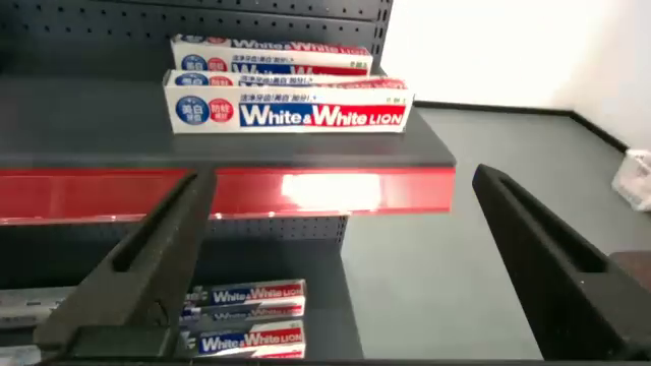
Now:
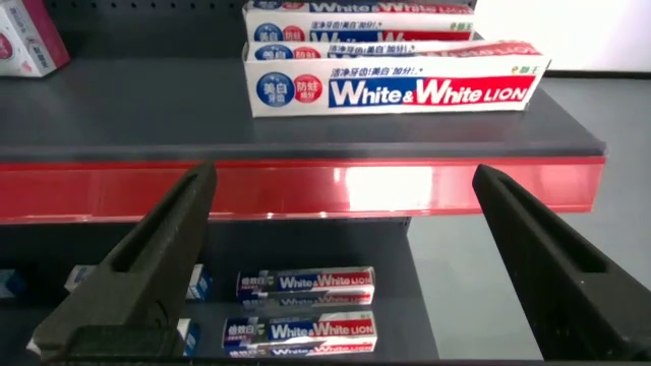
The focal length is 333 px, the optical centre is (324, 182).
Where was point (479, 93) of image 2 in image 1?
[364, 117]
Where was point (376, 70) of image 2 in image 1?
[278, 97]
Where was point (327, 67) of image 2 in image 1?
[236, 93]
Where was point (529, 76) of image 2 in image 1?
[401, 106]
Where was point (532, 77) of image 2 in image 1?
[403, 106]
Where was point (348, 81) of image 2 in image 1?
[255, 105]
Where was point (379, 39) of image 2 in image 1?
[292, 71]
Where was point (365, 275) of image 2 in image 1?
[297, 286]
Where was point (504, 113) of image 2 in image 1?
[387, 134]
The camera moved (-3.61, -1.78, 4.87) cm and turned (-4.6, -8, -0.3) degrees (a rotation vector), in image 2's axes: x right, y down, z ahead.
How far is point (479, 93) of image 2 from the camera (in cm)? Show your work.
Same point in image 1: (364, 117)
Lens distortion: small
Without the rotation = (364, 117) rotated by (4.6, 8, 0.3) degrees = (414, 87)
Shift in x = 414 - 479 = -65 px
Pixels from centre = 414 - 324 = 90 px
Depth = (focal length * move right - pixels from centre * move ahead) / shift = (333 * (-3.61) - 90 * 4.87) / (-65) = (-1202.13 - 438.3) / (-65) = -1640.43 / (-65) = 25.2 cm
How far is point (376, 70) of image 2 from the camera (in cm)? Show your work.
Same point in image 1: (278, 97)
Lens distortion: small
Without the rotation = (278, 97) rotated by (4.6, 8, 0.3) degrees = (325, 69)
Shift in x = 325 - 376 = -51 px
Pixels from centre = 325 - 324 = 1 px
Depth = (focal length * move right - pixels from centre * move ahead) / shift = (333 * (-3.61) - 1 * 4.87) / (-51) = (-1202.13 - 4.87) / (-51) = -1207 / (-51) = 23.7 cm
